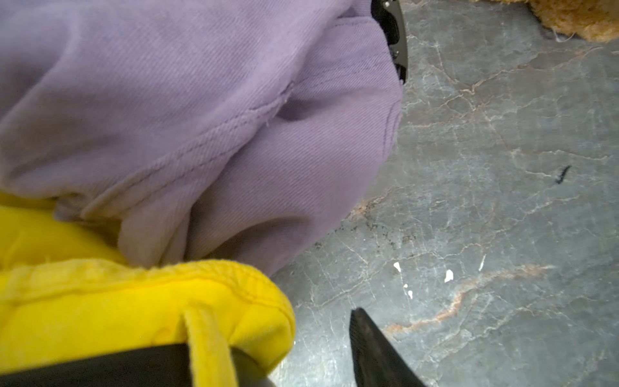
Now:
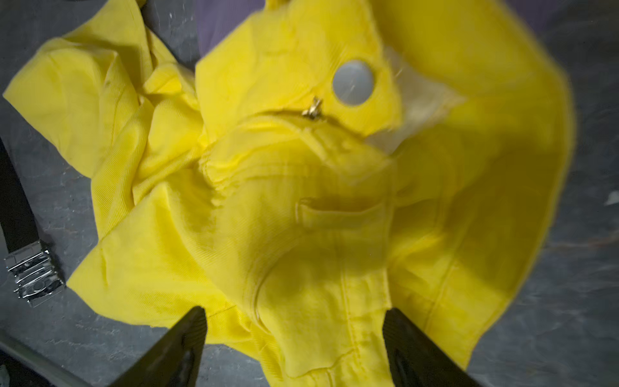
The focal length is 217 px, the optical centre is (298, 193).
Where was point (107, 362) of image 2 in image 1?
out of view
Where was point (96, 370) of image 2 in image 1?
out of view
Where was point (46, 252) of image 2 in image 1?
out of view
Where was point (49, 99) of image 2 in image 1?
out of view
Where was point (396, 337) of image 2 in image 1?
on the gripper
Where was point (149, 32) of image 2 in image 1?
out of view
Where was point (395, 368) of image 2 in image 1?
on the gripper
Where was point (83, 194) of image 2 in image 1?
out of view
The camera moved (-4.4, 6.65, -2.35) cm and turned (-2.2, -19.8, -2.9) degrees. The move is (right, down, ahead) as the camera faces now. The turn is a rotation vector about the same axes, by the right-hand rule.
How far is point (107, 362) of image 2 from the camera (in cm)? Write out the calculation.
Same point in image 1: out of view, so can't triangulate
Depth ≈ 28.4 cm
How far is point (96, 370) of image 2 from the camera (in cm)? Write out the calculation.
Same point in image 1: out of view, so can't triangulate
Depth ≈ 28.9 cm
